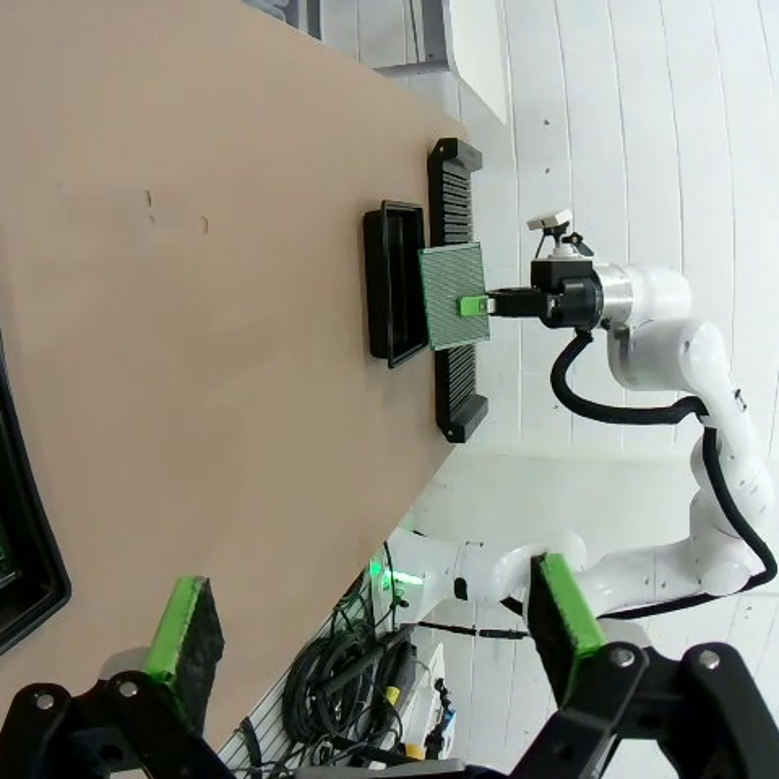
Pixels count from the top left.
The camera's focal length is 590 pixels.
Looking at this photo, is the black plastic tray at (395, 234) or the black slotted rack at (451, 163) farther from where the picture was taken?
the black slotted rack
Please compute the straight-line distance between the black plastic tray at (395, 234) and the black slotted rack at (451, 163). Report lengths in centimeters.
~24.0 centimetres
